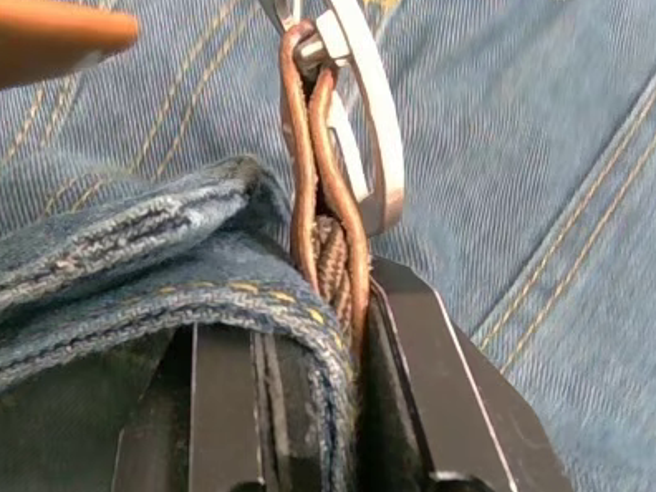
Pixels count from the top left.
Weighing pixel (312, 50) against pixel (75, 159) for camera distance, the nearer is pixel (312, 50).
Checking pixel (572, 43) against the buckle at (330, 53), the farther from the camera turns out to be pixel (572, 43).
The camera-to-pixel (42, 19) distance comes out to 2.8 inches.
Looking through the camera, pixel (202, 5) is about 6.6 inches away.
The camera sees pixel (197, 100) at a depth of 6.1 inches.
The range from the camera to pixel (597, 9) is 7.3 inches.
